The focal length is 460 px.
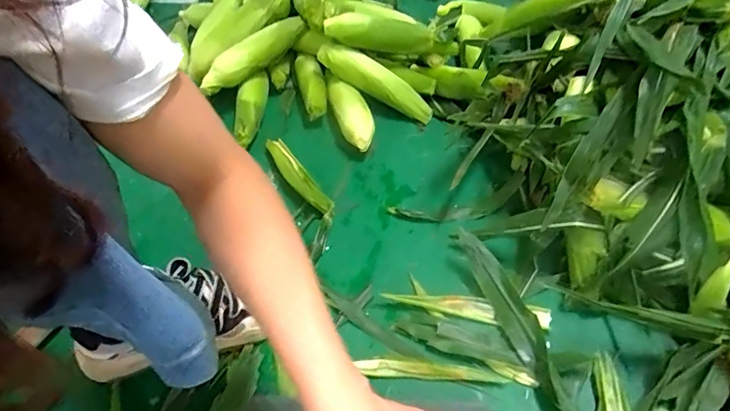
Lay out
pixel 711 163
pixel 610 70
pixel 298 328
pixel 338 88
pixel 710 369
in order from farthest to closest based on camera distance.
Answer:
pixel 338 88
pixel 610 70
pixel 711 163
pixel 710 369
pixel 298 328

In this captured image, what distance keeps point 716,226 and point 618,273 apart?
0.429ft

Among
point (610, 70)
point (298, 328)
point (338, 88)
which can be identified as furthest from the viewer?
point (338, 88)

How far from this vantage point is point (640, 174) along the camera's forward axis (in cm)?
53.6

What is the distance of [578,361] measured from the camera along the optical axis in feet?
1.678

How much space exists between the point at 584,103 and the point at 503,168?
0.195 m

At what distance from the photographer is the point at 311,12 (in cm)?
82.1

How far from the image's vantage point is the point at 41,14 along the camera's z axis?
169mm

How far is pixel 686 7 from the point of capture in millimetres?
527

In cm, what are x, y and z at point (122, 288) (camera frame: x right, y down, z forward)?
(-15.1, 5.2, 28.3)

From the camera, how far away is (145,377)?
21.18 inches

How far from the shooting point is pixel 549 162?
1.882 ft

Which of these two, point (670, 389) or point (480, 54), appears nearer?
point (670, 389)

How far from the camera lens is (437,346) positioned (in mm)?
548

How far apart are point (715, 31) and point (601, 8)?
17.7 cm

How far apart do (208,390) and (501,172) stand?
1.732 feet

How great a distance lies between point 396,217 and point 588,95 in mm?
303

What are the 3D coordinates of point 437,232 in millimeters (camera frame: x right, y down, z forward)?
(106, 40, 667)

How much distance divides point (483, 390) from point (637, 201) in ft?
0.943

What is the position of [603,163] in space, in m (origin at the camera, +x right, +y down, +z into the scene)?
(0.279, -0.050, 0.533)

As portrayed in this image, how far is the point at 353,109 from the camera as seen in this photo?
772 millimetres

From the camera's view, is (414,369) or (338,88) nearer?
(414,369)

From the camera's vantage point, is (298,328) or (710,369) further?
(710,369)
